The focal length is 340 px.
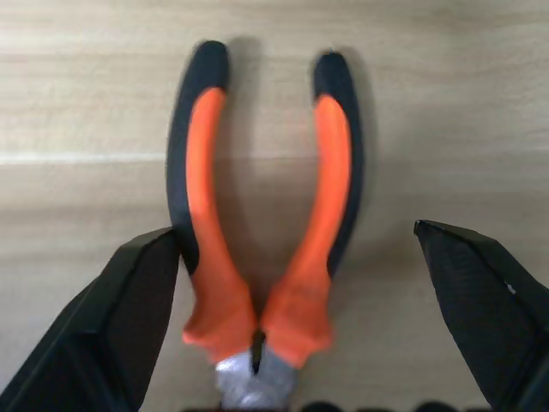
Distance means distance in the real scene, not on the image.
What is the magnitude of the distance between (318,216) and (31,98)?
0.10 metres

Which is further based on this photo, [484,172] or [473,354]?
[484,172]

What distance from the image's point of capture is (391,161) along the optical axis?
11.3cm

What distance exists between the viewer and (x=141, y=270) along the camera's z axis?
0.236 feet

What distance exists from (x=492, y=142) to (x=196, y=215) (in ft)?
0.34

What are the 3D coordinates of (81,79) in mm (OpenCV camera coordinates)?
(-63, -42, 112)

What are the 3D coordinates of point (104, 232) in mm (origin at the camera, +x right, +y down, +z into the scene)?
(-54, 9, 108)

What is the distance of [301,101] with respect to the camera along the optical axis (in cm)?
11.4

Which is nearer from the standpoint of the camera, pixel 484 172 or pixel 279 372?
pixel 279 372

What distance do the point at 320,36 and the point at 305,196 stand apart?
0.06 metres

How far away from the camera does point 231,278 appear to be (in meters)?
0.09

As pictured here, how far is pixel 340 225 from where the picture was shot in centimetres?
9.7

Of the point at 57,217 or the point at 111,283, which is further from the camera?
the point at 57,217

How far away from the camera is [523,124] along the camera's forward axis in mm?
119

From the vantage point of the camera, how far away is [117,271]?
69mm

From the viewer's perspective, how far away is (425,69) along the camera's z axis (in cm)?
11.7

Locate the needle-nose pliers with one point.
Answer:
(202, 189)

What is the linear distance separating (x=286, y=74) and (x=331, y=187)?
0.04 metres
